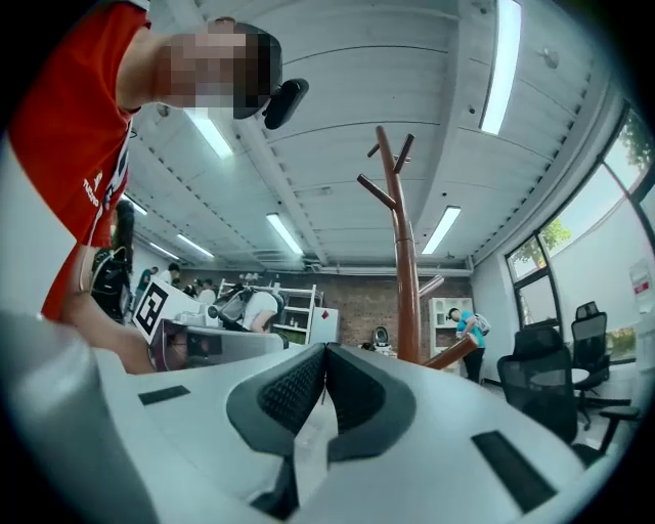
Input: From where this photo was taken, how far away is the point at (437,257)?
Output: 332.4 centimeters
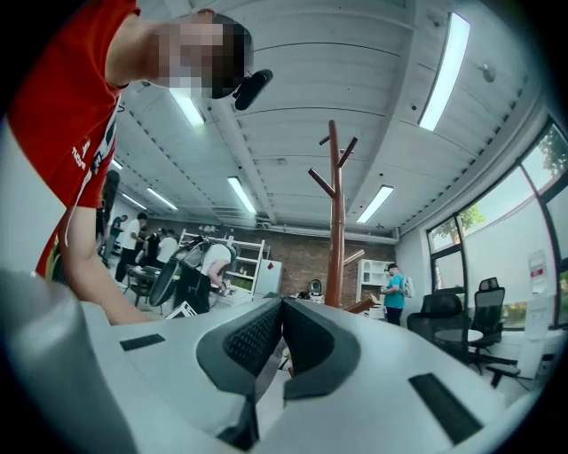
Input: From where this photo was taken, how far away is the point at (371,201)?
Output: 209.8 centimeters
